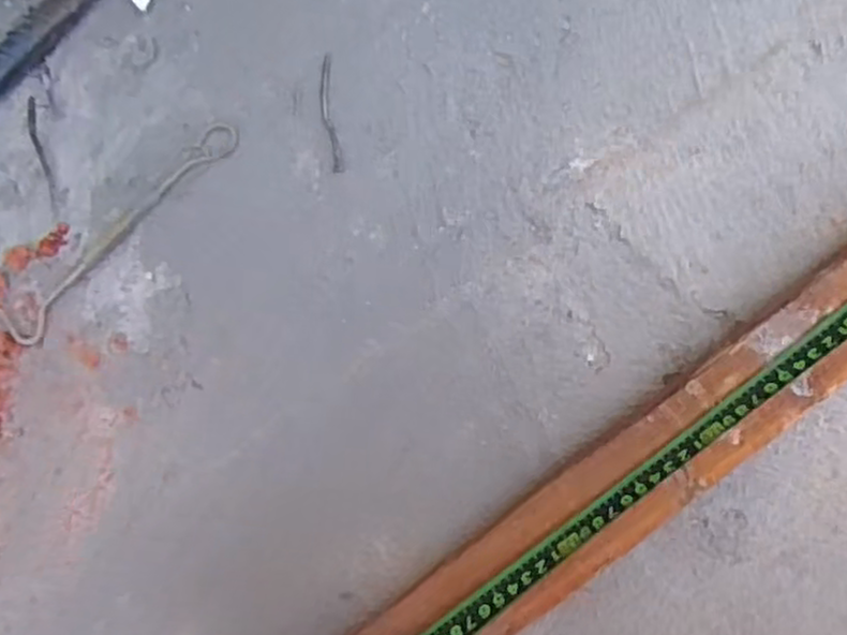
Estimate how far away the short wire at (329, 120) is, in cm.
50.3
